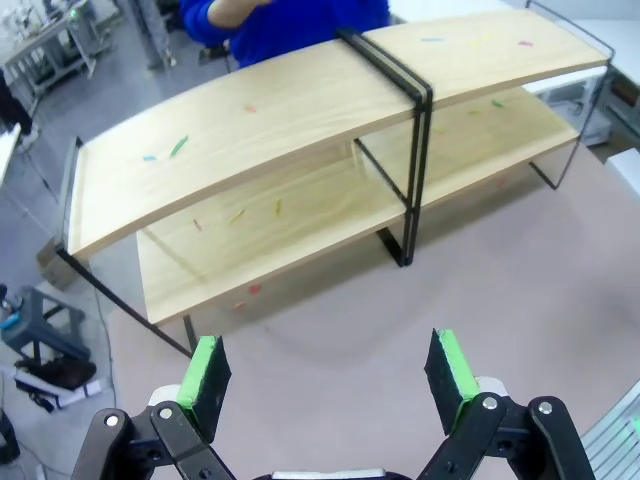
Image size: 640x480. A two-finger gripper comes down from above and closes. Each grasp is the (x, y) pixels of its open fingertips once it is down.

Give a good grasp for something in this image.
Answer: [[356, 67], [402, 56]]

